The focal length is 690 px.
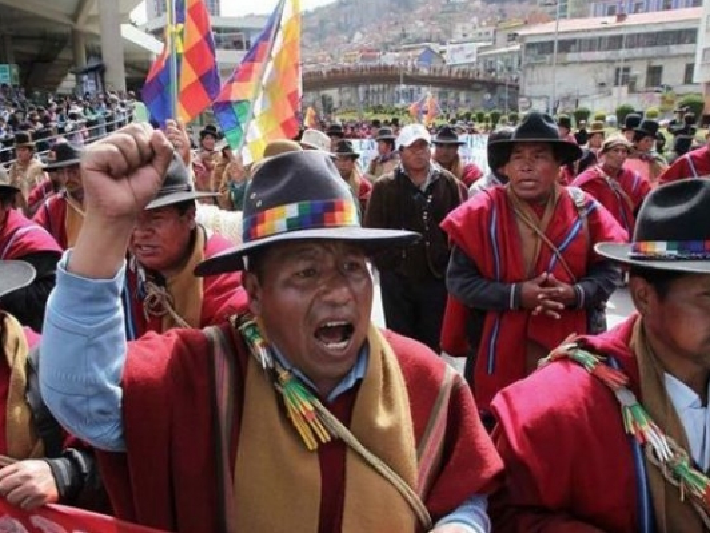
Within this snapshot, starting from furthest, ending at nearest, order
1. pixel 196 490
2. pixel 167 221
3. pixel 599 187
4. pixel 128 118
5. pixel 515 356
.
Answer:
1. pixel 128 118
2. pixel 599 187
3. pixel 515 356
4. pixel 167 221
5. pixel 196 490

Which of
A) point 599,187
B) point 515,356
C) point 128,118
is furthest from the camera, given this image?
point 128,118

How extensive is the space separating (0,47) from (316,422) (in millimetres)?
45982

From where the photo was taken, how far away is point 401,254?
493 cm

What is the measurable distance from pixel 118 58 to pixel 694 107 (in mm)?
33737

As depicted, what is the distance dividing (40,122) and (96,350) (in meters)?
20.0

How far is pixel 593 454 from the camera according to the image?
181 centimetres

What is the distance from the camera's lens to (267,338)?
1.69m

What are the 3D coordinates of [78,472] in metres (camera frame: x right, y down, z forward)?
(-0.72, 0.53, 1.75)

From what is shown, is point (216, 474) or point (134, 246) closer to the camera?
point (216, 474)

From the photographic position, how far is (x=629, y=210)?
6.63m

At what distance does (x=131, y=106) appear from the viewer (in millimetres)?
28236

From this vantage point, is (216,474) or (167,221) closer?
(216,474)

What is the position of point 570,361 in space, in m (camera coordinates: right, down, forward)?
(0.60, 0.27, 1.97)

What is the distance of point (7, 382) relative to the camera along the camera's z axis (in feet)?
6.45

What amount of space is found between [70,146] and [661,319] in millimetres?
4236

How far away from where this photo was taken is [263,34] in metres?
6.93

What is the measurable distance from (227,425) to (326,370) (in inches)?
10.4

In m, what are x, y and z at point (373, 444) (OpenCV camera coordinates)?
(0.04, 0.41, 1.61)

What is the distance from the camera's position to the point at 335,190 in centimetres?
166

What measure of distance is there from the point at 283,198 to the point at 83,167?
0.46 meters

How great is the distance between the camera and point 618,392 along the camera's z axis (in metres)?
1.84
